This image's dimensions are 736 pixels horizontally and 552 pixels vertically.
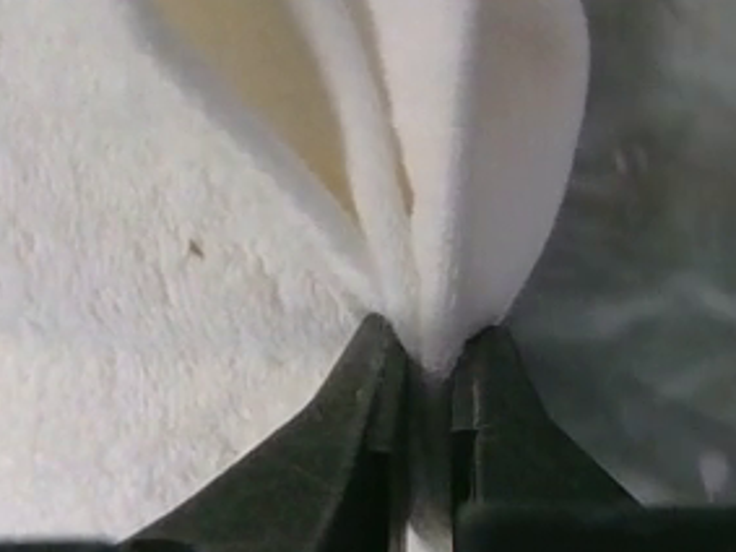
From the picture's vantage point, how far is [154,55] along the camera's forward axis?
13.6 cm

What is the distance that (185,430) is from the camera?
0.548 feet

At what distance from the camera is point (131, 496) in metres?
0.175

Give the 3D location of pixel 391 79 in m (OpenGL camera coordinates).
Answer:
(0.003, 0.022, -0.128)

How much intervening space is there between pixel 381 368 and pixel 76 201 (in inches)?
2.37

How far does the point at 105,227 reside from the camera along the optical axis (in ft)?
0.528

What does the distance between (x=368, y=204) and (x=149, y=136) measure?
3.6 centimetres

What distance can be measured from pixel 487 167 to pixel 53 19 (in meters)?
0.063

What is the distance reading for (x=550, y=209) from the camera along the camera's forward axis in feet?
0.444

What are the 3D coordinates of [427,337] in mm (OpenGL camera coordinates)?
(7, -7, -131)

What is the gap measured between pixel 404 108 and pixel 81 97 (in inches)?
2.00

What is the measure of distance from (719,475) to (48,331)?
9.8cm

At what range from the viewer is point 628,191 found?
13.9 cm

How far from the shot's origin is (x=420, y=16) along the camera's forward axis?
0.406ft

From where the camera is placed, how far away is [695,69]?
13.0 cm

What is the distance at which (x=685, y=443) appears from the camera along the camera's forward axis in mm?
146

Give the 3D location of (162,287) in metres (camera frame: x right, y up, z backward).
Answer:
(-0.028, -0.001, -0.161)
